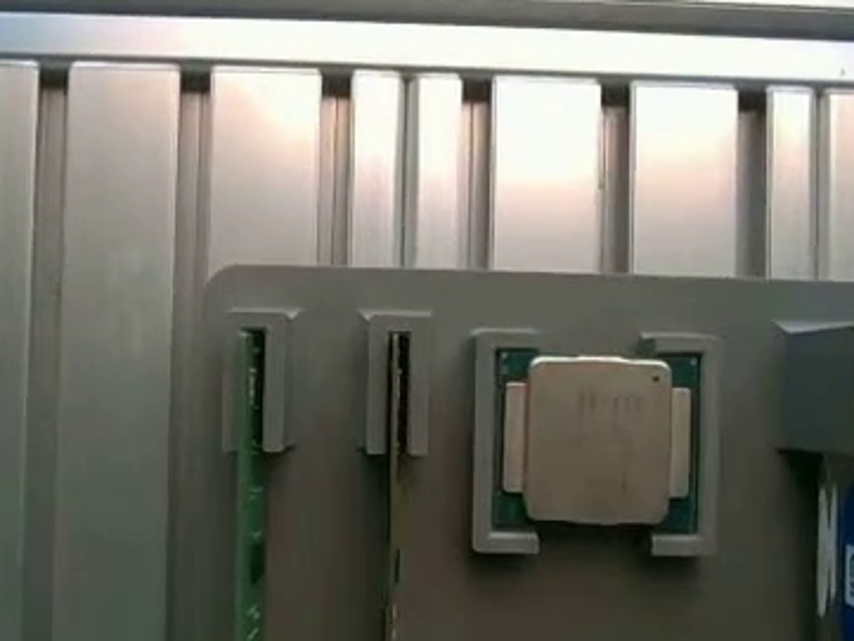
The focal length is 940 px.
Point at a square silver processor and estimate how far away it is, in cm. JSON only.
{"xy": [597, 408], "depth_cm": 24.2}
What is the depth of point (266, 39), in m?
0.264
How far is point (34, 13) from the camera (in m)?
0.264
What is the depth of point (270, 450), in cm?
23.1
